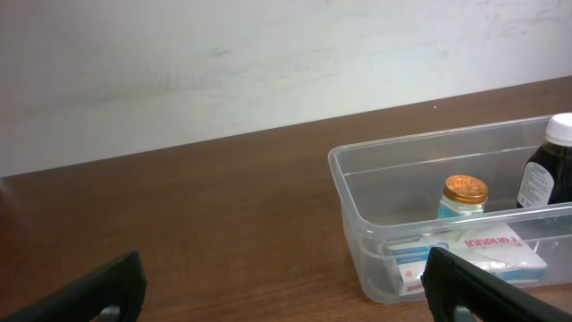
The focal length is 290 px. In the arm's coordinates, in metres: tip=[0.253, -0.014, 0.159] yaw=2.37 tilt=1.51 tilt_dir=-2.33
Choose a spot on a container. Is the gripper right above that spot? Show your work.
Container: at (390, 173)
Spot straight below the gripper: below the image
Gap right in the image ≈ 0.102 m
Gap up in the image ≈ 0.212 m
Image right, in the arm's axes = (cos(yaw), sin(yaw)) = (cos(2.37), sin(2.37)) = (-0.717, 0.697)
Image up, in the arm's axes = (-sin(yaw), cos(yaw)) = (-0.697, -0.717)
Move = gap right × image right + gap up × image up = 0.102 × (-0.717, 0.697) + 0.212 × (-0.697, -0.717) = (-0.221, -0.081) m
New position = tip + move = (0.253, -0.014) + (-0.221, -0.081) = (0.032, -0.095) m
Length of the move = √((-0.221)² + (-0.081)²) = 0.235 m
Lined up (within 0.02 m)? 0.235 ≥ 0.02, so no
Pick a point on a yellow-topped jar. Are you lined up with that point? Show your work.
Yellow-topped jar: at (466, 190)
Spot straight below the gripper: below the image
Gap right in the image ≈ 0.171 m
Gap up in the image ≈ 0.179 m
Image right, in the arm's axes = (cos(yaw), sin(yaw)) = (cos(2.37), sin(2.37)) = (-0.717, 0.697)
Image up, in the arm's axes = (-sin(yaw), cos(yaw)) = (-0.697, -0.717)
Move = gap right × image right + gap up × image up = 0.171 × (-0.717, 0.697) + 0.179 × (-0.697, -0.717) = (-0.247, -0.009) m
New position = tip + move = (0.253, -0.014) + (-0.247, -0.009) = (0.006, -0.023) m
Length of the move = √((-0.247)² + (-0.009)²) = 0.247 m
Lined up (within 0.02 m)? 0.247 ≥ 0.02, so no
